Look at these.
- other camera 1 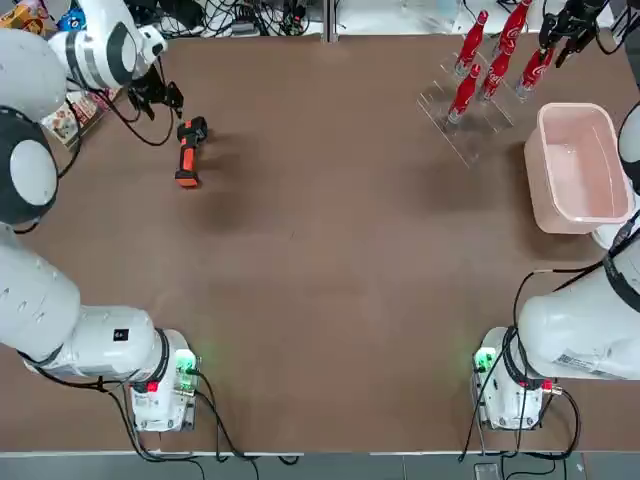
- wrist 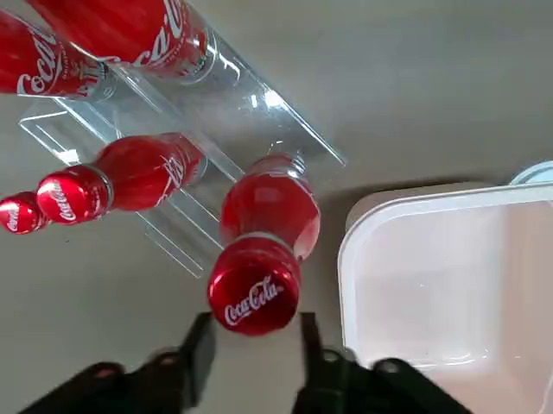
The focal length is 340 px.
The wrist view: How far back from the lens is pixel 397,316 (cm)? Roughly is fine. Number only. 46
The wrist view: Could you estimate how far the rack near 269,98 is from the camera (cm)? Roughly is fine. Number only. 40
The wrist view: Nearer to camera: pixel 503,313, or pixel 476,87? pixel 476,87
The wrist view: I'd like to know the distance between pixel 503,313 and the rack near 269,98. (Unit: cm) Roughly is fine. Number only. 41
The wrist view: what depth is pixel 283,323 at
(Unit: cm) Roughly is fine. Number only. 11
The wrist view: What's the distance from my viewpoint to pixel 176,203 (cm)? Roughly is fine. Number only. 44
